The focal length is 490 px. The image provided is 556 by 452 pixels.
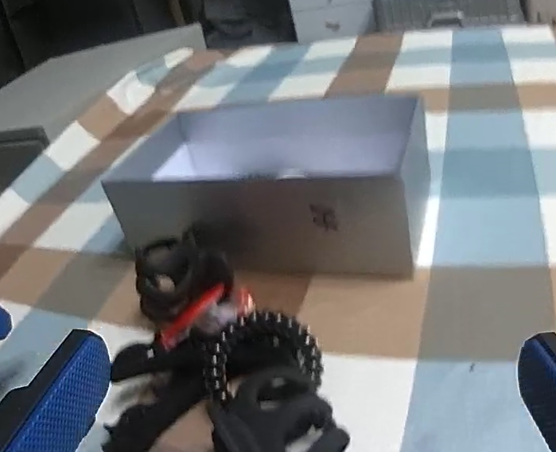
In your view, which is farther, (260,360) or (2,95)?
(2,95)

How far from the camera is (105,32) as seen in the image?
6.680 ft

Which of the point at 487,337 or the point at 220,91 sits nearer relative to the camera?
the point at 487,337

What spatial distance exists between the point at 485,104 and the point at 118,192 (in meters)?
0.304

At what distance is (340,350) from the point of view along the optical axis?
0.731 ft

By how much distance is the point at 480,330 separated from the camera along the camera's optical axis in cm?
20.8

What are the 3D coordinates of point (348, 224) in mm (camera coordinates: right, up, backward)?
(35, 1, -238)

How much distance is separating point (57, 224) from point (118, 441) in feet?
0.840

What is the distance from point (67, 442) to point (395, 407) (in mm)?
140

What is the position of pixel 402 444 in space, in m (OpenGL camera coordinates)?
(0.047, -0.087, -0.175)

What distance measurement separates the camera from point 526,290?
0.218 meters

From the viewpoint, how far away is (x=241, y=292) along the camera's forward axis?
0.800 ft

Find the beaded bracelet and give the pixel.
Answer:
(269, 349)

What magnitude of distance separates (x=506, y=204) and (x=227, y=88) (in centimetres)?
38.9

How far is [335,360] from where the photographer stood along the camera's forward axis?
21.9 centimetres

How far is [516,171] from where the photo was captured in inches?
11.69

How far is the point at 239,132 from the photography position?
1.126ft

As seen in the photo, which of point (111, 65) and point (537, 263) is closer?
point (537, 263)
